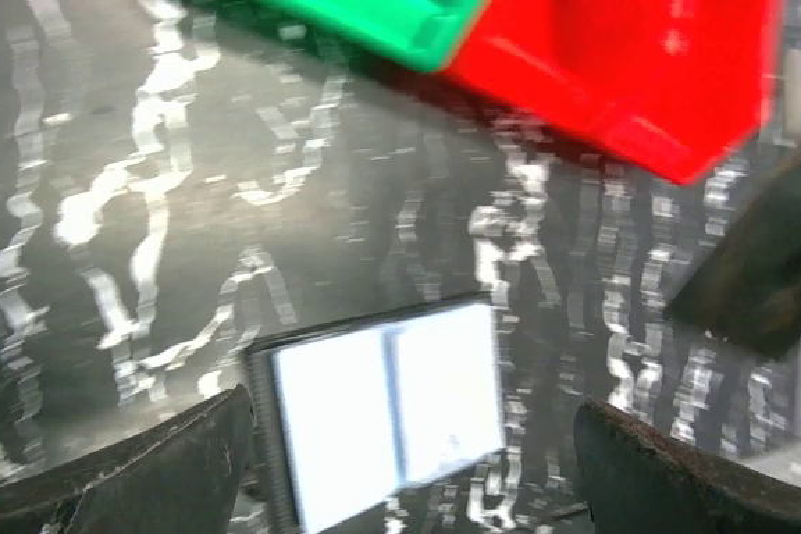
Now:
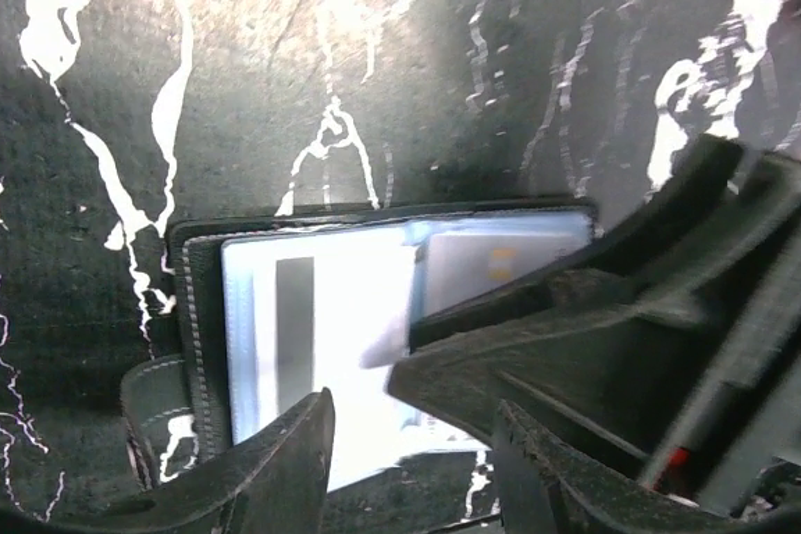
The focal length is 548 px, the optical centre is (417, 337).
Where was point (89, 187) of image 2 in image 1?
[93, 308]
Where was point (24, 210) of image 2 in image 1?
[53, 324]
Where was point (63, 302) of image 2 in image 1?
[73, 384]
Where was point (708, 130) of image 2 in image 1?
[513, 246]
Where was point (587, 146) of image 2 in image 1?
[428, 263]
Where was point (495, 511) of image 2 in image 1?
out of view
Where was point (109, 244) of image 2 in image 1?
[105, 344]
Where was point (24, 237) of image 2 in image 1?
[51, 341]
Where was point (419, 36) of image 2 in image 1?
[302, 205]
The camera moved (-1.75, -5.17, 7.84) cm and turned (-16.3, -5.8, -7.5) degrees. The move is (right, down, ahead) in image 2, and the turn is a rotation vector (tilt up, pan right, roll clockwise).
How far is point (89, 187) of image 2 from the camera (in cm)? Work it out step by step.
Same point in image 1: (93, 308)
Lens distortion: small
Corrected for the turn = (93, 308) rotated by (16.3, 5.8, 7.5) degrees = (162, 111)
Disparity in y = 111 - 187 = -76 px
Pixels from centre = 111 - 337 = -226 px
Depth = (focal length * move down - pixels from centre * move ahead) / disparity = (548 * (-5.17) - (-226) * 7.84) / (-76) = (-2833.16 - (-1771.84)) / (-76) = -1061.32 / (-76) = 14.0 cm
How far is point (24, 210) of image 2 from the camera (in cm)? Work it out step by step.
Same point in image 1: (53, 324)
Lens distortion: small
Corrected for the turn = (53, 324) rotated by (16.3, 5.8, 7.5) degrees = (125, 124)
Disparity in x = 125 - 24 = 101 px
Pixels from centre = 125 - 417 = -292 px
Depth = (focal length * move right - pixels from centre * move ahead) / disparity = (548 * (-1.75) - (-292) * 7.84) / 101 = (-959 - (-2289.28)) / 101 = 1330.28 / 101 = 13.2 cm
